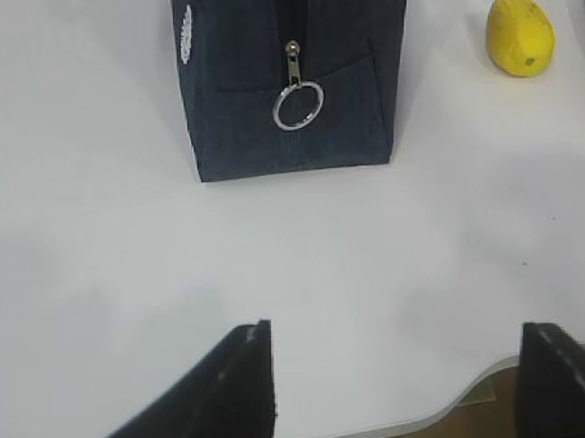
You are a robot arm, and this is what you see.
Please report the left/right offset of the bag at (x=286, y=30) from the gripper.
left by 5.7 centimetres
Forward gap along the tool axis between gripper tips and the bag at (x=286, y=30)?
25.8 centimetres
